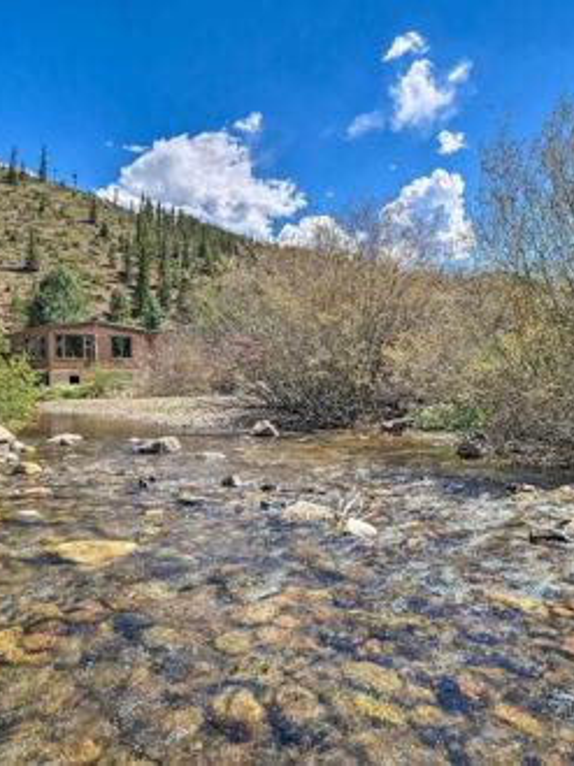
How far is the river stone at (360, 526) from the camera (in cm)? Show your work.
Opposite edges: (344, 523), (378, 532)
True size ≈ 25.1 cm
Apparent size = √((378 − 344)² + (532 − 523)²) = 35 px
Focal length ≈ 580 px
Depth = focal length × true size ÷ apparent size = 580 × 25.1 ÷ 35 = 415.9 cm
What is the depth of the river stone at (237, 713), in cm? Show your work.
Opposite edges: (208, 713), (266, 713)
True size ≈ 19.2 cm
Apparent size = 266 − 208 = 58 px
Depth = focal length × true size ÷ apparent size = 580 × 19.2 ÷ 58 = 192.0 cm
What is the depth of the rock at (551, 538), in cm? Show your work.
Opposite edges: (527, 539), (569, 538)
True size ≈ 27.8 cm
Apparent size = √((569 − 527)² + (539 − 538)²) = 42 px
Depth = focal length × true size ÷ apparent size = 580 × 27.8 ÷ 42 = 383.9 cm
